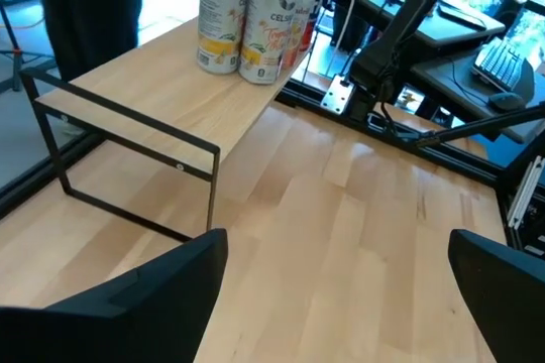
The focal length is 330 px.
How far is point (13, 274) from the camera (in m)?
0.348
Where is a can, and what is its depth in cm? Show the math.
Position in the image: (226, 29)
Edges: (199, 33), (241, 38)
Span in the image = sqrt((241 - 199)^2 + (38 - 33)^2) = 42 px
Actual span ≈ 5.4 cm
Distance = focal length * actual span / span in the image = 330 * 5.4 / 42 = 42.4 cm
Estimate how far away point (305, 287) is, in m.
0.435
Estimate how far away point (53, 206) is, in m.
0.412
